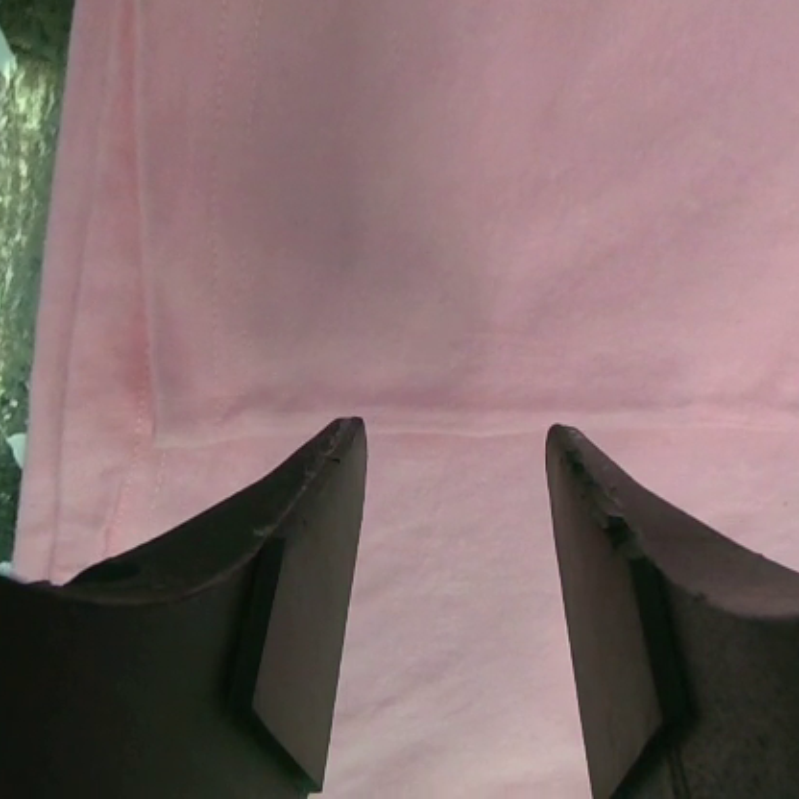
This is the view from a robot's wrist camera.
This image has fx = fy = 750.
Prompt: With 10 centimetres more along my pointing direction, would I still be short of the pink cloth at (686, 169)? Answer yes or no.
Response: No.

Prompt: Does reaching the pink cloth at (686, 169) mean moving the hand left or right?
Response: Right.

